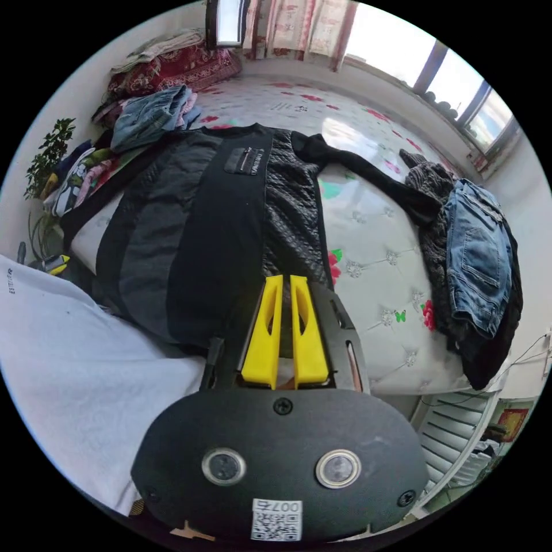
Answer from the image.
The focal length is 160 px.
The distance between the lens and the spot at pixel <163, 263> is 26.3 centimeters.
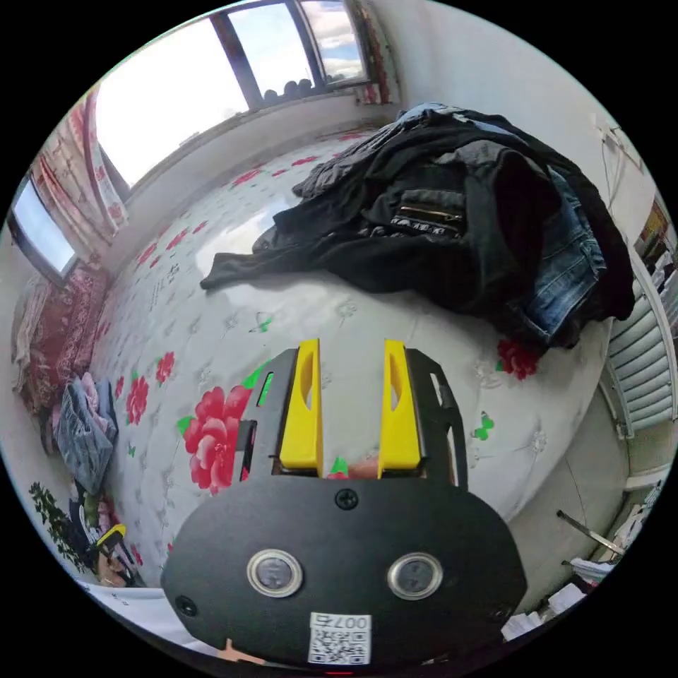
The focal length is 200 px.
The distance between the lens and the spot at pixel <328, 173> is 43.4 centimeters.
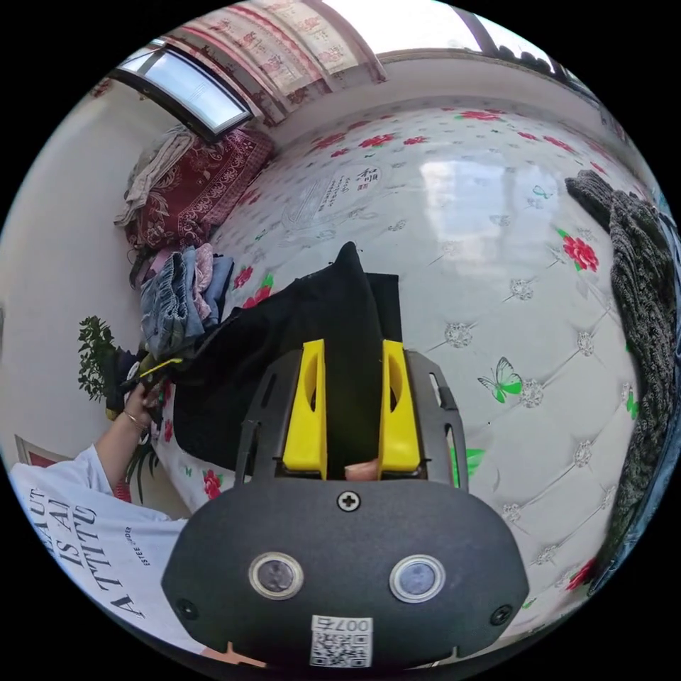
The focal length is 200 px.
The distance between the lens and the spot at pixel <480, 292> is 22.7 centimeters.
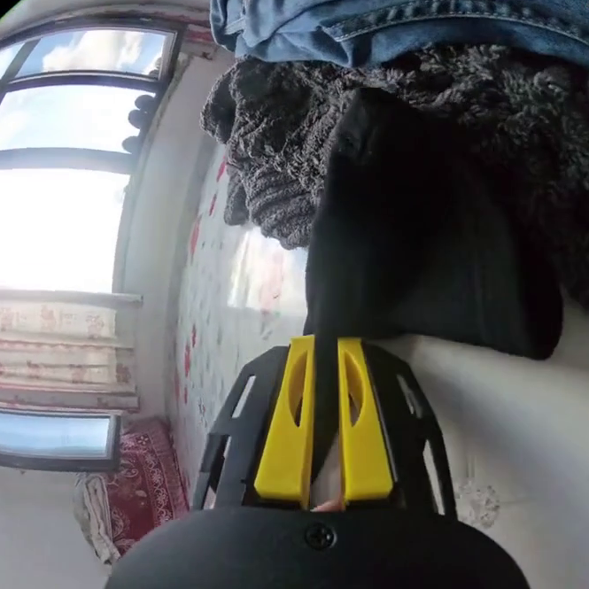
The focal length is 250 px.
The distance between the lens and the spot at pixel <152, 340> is 143.8 centimeters.
